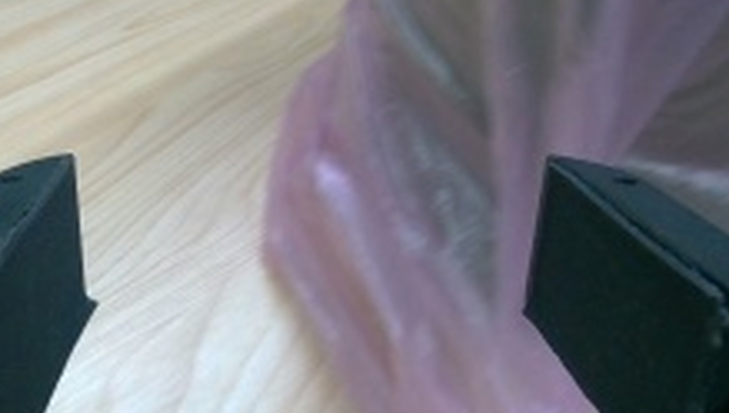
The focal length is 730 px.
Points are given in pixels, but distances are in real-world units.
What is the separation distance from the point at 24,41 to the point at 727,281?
352 millimetres

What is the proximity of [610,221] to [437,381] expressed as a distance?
14.3cm

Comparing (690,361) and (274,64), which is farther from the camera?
(274,64)

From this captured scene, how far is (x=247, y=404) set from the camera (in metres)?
0.22

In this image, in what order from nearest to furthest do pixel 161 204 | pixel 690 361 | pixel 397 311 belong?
pixel 690 361, pixel 397 311, pixel 161 204

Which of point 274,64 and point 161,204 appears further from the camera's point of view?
point 274,64

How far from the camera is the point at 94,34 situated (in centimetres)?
36.0

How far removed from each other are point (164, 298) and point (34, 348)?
16.2 cm

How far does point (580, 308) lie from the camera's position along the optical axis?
10.3 cm

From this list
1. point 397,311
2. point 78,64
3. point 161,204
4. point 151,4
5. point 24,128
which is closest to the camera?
point 397,311

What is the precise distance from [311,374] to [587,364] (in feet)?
0.46

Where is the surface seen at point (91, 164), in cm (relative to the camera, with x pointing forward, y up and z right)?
(28.6, 1.7, -11.3)

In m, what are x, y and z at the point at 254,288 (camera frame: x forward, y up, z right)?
(0.252, -0.029, -0.039)

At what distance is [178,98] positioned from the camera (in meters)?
0.33

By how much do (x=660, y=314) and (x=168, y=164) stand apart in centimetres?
23.8

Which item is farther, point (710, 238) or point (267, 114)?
point (267, 114)

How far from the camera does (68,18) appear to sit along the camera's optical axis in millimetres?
368

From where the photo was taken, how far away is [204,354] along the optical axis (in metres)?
0.23

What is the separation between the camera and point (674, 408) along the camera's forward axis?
0.275ft

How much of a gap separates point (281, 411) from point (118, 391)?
0.05 meters

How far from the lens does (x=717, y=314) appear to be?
0.08 m

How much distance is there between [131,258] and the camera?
0.832ft

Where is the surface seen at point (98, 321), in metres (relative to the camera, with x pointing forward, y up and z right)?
(0.231, -0.039, -0.089)
